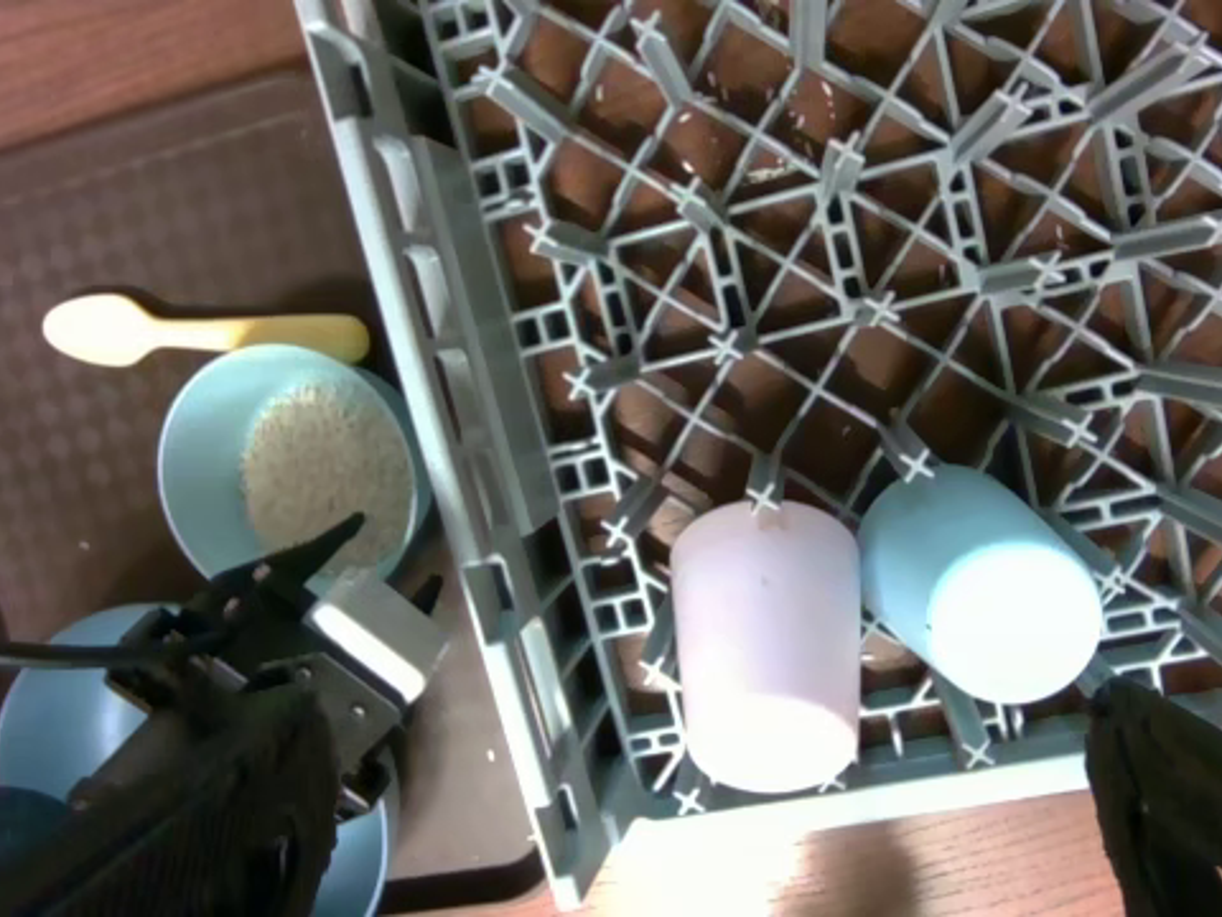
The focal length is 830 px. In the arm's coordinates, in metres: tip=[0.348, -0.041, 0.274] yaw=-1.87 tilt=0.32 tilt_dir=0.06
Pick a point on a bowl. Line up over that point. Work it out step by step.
Bowl: at (253, 373)
Where the gripper would land: (763, 481)
Offset right in the image ≈ -0.226 m
Offset up in the image ≈ 0.035 m
Image right, in the arm's axes = (cos(yaw), sin(yaw)) = (cos(-1.87), sin(-1.87)) = (-0.295, -0.956)
Image up, in the arm's axes = (-sin(yaw), cos(yaw)) = (0.956, -0.295)
Move = offset right × image right + offset up × image up = -0.226 × (-0.295, -0.956) + 0.035 × (0.956, -0.295) = (0.100, 0.206) m
Goal = tip + move = (0.348, -0.041) + (0.100, 0.206) = (0.448, 0.165) m
Distance to move = √(0.100² + 0.206²) = 0.229 m
Lined up before moving (within 0.02 m)? 0.229 ≥ 0.02, so no
